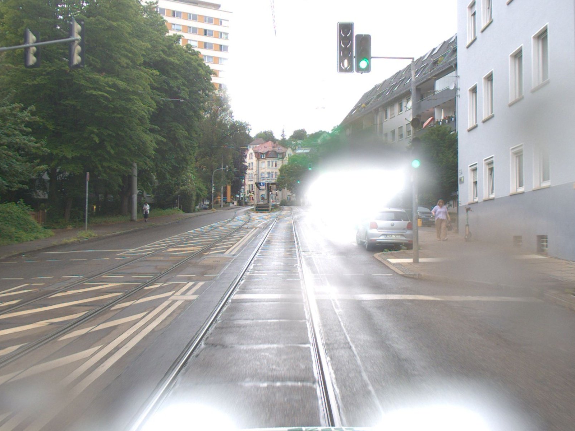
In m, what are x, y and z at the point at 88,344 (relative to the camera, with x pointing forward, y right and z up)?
(7.20, -2.43, -1.51)

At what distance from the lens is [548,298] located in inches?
409

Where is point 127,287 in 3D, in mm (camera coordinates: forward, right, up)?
(12402, -3387, -1466)

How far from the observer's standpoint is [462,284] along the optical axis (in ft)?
40.1

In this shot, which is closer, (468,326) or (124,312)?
(468,326)

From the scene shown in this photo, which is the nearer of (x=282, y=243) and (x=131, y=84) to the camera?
(x=282, y=243)

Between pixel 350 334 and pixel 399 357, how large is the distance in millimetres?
1087

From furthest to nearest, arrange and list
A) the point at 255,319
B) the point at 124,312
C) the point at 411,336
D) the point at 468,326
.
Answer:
the point at 124,312 > the point at 255,319 > the point at 468,326 > the point at 411,336

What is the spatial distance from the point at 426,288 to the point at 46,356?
7.52 m

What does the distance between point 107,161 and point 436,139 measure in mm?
24976

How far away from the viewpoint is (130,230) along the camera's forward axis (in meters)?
36.9

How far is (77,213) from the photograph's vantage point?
1405 inches

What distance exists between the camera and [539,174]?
56.8ft

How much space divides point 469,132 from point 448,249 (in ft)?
19.6

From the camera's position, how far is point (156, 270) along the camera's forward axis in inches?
619

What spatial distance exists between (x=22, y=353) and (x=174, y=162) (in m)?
52.7

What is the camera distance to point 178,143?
1847 inches

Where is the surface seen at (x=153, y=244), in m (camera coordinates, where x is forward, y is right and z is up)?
(25.52, -5.87, -1.21)

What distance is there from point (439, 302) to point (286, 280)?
398 cm

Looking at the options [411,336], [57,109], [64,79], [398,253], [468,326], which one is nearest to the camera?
[411,336]

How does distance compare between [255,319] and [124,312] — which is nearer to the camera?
[255,319]

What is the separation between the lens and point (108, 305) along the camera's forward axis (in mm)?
10161

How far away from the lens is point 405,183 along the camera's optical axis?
149 feet
